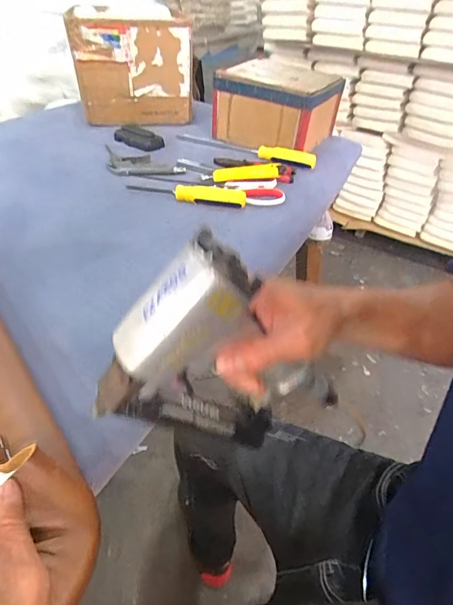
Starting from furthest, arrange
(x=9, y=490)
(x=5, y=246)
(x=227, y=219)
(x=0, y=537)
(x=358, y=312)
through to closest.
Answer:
(x=227, y=219) > (x=5, y=246) > (x=358, y=312) > (x=9, y=490) > (x=0, y=537)

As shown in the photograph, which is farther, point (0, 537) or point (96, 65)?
point (96, 65)

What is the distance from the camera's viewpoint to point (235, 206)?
2.083ft

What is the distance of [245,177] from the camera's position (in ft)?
2.303

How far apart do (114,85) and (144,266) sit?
1.733 ft

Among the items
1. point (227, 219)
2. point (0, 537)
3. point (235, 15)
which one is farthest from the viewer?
point (235, 15)

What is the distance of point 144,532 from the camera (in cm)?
95.5

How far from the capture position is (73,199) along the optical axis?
63.5cm

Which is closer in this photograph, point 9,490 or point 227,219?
point 9,490

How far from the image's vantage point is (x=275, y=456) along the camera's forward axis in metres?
0.563

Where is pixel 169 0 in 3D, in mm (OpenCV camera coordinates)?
(-247, -1318, 1724)

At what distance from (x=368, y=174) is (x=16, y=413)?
1.789 metres

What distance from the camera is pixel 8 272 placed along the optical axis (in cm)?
48.2

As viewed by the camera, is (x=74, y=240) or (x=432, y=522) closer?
(x=432, y=522)

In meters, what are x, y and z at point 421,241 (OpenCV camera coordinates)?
(0.930, -0.292, 1.885)

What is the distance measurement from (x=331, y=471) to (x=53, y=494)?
0.385 metres

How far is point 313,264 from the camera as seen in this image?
107.0cm

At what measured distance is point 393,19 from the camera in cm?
141.1

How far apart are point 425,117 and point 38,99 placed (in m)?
1.471

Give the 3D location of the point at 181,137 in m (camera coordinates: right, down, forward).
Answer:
(-0.098, -0.358, 0.855)

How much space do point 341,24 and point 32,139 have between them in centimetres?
123.9

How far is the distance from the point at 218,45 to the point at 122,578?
2.353 meters

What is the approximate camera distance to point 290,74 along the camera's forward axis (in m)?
0.805
